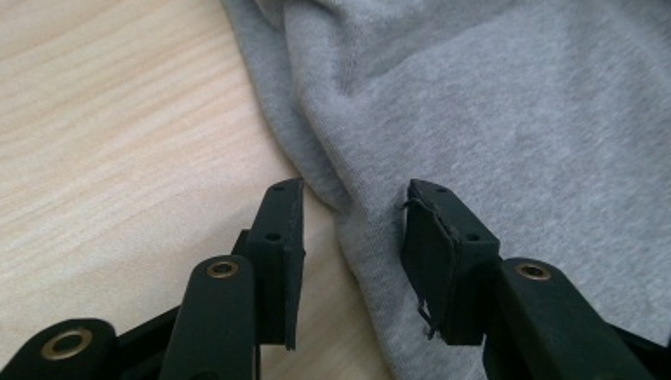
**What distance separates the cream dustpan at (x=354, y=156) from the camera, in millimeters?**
can't see any cream dustpan

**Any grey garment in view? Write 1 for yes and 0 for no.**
1

